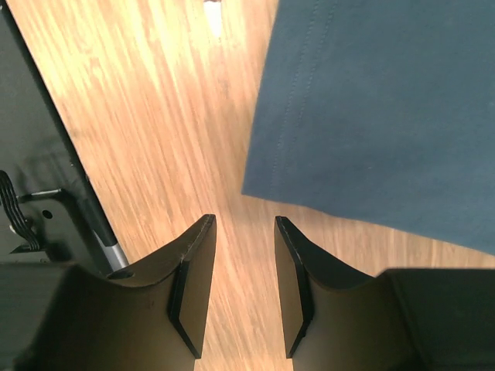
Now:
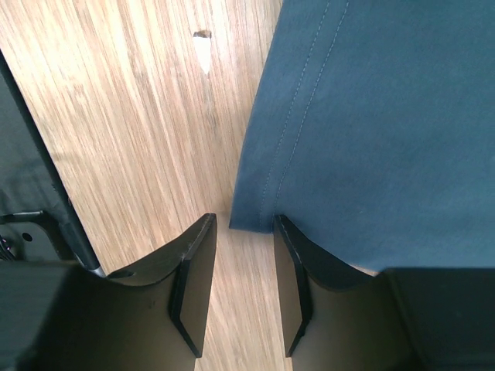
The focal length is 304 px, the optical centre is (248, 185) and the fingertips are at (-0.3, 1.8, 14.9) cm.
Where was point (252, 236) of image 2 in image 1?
[265, 201]
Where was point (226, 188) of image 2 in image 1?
[239, 150]
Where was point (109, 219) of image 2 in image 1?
[126, 192]
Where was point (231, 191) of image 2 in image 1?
[244, 153]
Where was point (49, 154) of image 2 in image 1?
[67, 130]
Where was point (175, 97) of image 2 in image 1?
[187, 62]
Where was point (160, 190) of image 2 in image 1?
[175, 158]
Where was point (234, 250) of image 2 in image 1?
[249, 213]
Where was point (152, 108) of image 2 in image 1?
[166, 76]
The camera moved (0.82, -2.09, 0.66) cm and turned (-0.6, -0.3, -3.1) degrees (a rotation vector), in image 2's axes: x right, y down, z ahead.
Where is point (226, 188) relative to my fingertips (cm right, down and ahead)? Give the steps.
In image 1: (239, 150)
Lens distortion: small
Without the rotation = (239, 150) rotated by (0.6, 0.3, 3.1) degrees = (243, 146)
Parallax in y = 146 − 188 = -42 px
Pixels from centre = 146 − 185 = -39 px
Depth = (focal length × move down − pixels from centre × move ahead) / parallax = (304 × (-2.09) − (-39) × 0.66) / (-42) = (-635.36 − (-25.74)) / (-42) = -609.62 / (-42) = 14.5 cm
Right of the camera = (x − centre x) × depth / focal length = (226 − 248) × 14.5 / 304 = -1.0 cm
Down from the camera = (y − centre y) × depth / focal length = (188 − 185) × 14.5 / 304 = 0.1 cm
From the fingertips = (right, down, depth) − fingertips = (-1.0, 0.1, 14.5) − (-0.3, 1.8, 14.9) = (-0.7, -1.7, -0.4) cm
Between the fingers? maybe
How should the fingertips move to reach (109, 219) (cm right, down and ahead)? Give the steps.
In image 1: (126, 192)
Lens distortion: small
Without the rotation = (126, 192) rotated by (0.6, 0.3, 3.1) degrees = (128, 182)
Parallax in y = 182 − 219 = -37 px
Pixels from centre = 182 − 185 = -3 px
Depth = (focal length × move down − pixels from centre × move ahead) / parallax = (304 × (-2.09) − (-3) × 0.66) / (-37) = (-635.36 − (-1.98)) / (-37) = -633.38 / (-37) = 17.1 cm
Right of the camera = (x − centre x) × depth / focal length = (109 − 248) × 17.1 / 304 = -7.8 cm
Down from the camera = (y − centre y) × depth / focal length = (219 − 185) × 17.1 / 304 = 1.9 cm
From the fingertips = (right, down, depth) − fingertips = (-7.8, 1.9, 17.1) − (-0.3, 1.8, 14.9) = (-7.5, 0.1, 2.2) cm
Between the fingers? no
